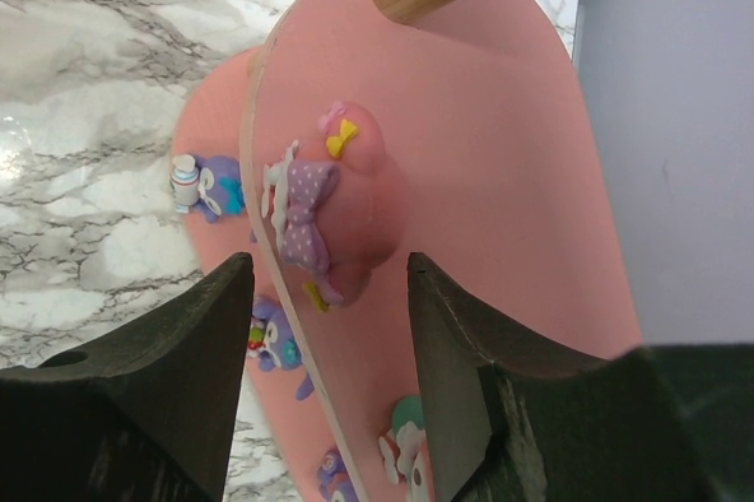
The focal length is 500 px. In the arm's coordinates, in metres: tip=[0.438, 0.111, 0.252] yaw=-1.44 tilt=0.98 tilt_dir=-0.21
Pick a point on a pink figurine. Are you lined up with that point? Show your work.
Pink figurine: at (339, 196)
Where the gripper would land, going straight down: (299, 258)
Error right in the image ≈ 0.015 m
Error up in the image ≈ 0.021 m
Image right, in the arm's axes = (cos(yaw), sin(yaw)) = (cos(-1.44), sin(-1.44)) = (0.130, -0.991)
Image up, in the arm's axes = (-sin(yaw), cos(yaw)) = (0.991, 0.130)
Move = error right × image right + error up × image up = 0.015 × (0.130, -0.991) + 0.021 × (0.991, 0.130) = (0.023, -0.012) m
New position = tip + move = (0.438, 0.111) + (0.023, -0.012) = (0.461, 0.099) m
Distance to move = √(0.023² + (-0.012)²) = 0.026 m
Lined up (within 0.02 m)? 0.026 ≥ 0.02, so no
